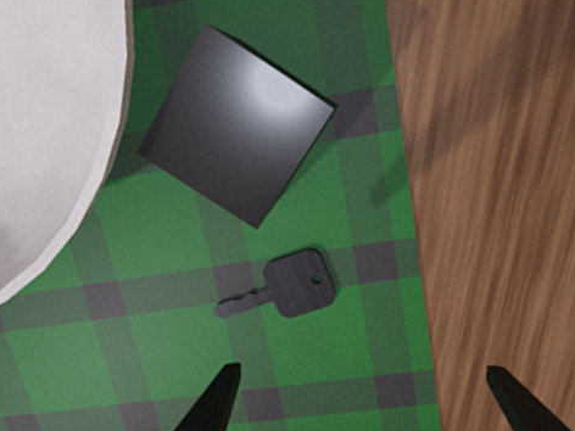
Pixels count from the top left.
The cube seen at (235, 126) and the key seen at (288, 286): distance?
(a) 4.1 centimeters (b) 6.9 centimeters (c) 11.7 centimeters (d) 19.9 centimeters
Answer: b
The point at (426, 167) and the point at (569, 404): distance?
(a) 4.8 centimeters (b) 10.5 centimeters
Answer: b
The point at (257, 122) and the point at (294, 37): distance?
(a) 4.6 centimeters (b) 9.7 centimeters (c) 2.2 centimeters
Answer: a
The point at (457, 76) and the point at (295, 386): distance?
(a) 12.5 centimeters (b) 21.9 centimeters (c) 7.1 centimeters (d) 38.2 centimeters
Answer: a
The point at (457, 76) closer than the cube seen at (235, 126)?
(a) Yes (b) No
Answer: b
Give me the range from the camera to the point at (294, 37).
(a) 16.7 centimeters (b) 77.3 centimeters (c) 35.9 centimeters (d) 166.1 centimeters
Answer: a
